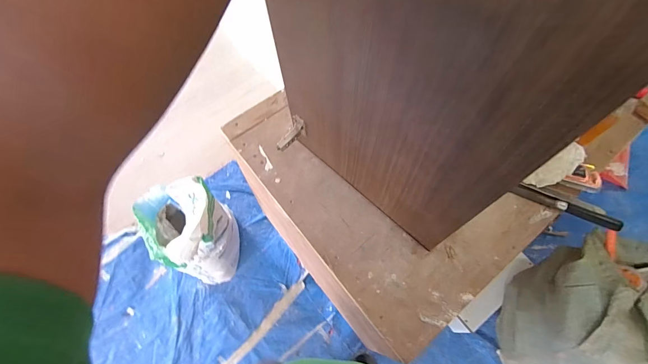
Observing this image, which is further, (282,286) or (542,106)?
(282,286)

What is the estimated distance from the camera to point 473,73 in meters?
0.282

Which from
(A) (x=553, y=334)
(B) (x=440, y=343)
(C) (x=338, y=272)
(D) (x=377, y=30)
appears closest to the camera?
(D) (x=377, y=30)

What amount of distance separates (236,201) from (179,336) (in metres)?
0.589

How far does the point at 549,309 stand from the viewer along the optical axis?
90.9 cm

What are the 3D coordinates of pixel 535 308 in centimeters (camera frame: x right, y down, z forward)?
(62.6, 37.5, 96.3)

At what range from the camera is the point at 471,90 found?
297 mm

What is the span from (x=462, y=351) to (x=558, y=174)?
847 mm

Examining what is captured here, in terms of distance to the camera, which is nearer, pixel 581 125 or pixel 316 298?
pixel 581 125

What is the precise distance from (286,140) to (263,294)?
88.1 centimetres

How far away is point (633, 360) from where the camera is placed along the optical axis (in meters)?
0.761

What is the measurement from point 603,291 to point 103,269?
169.5 centimetres

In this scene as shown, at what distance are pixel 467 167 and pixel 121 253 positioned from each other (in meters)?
1.436

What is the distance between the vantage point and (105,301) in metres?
1.298

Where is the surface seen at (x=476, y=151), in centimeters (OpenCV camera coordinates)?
(16.3, -3.3, 34.8)

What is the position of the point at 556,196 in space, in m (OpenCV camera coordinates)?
(0.509, 0.031, 0.711)

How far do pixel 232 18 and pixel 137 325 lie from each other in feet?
5.301

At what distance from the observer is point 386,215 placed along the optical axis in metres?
0.699

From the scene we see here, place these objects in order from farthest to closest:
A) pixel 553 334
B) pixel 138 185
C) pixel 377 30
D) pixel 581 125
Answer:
pixel 138 185, pixel 553 334, pixel 377 30, pixel 581 125

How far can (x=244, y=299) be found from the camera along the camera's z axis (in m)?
1.330

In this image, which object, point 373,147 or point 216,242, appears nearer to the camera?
point 373,147

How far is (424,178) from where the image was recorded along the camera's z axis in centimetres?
46.7

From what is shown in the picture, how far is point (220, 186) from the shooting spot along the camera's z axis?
151.2cm
